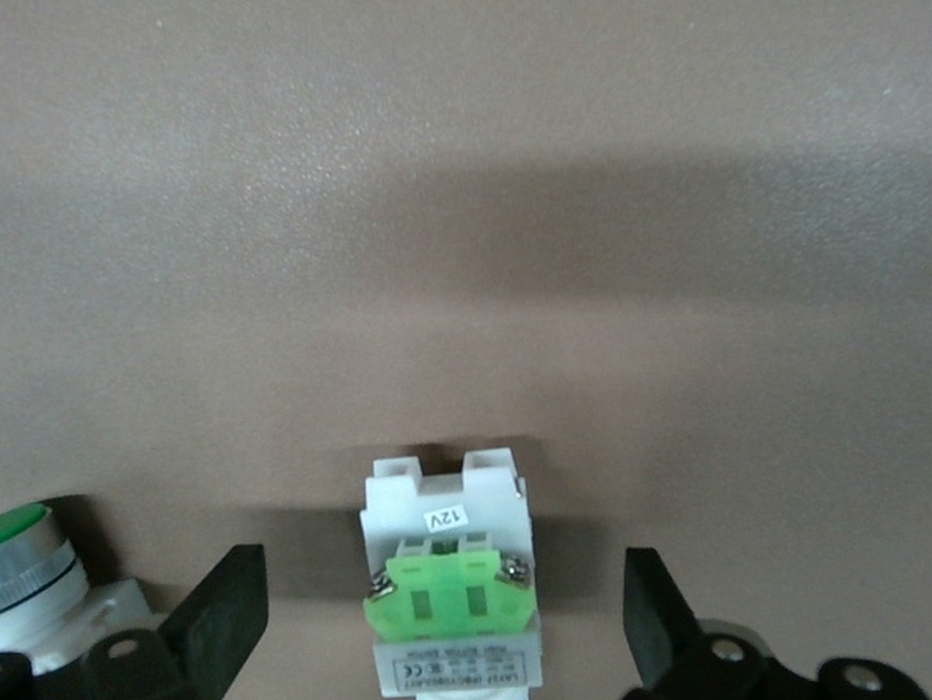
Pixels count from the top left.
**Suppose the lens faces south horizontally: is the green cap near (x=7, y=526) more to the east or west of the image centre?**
East

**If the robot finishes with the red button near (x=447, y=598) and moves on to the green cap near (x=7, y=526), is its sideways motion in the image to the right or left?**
Left

